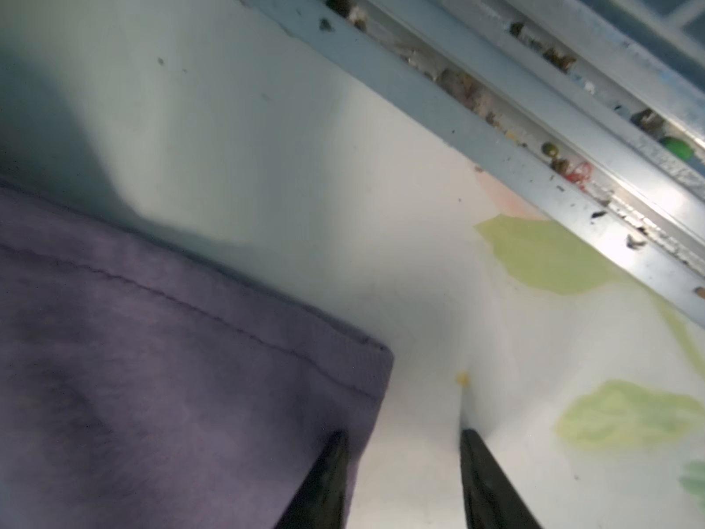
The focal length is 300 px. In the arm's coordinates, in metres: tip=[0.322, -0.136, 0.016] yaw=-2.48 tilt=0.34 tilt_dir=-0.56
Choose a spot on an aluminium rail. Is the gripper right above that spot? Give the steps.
Aluminium rail: pixel (612, 183)
Where the gripper would land: (401, 423)
Error right in the image: about 0.071 m
Error up in the image: about 0.078 m
Image right, in the arm's axes = (cos(yaw), sin(yaw)) = (cos(-2.48), sin(-2.48)) = (-0.789, -0.614)
Image up, in the arm's axes = (-sin(yaw), cos(yaw)) = (0.614, -0.789)
Move = error right * image right + error up * image up = 0.071 * (-0.789, -0.614) + 0.078 * (0.614, -0.789) = (-0.008, -0.105) m
New position = tip + move = (0.322, -0.136) + (-0.008, -0.105) = (0.314, -0.241) m
Distance to move = sqrt((-0.008)^2 + (-0.105)^2) = 0.105 m
Lined up (within 0.02 m)? 0.105 >= 0.02, so no
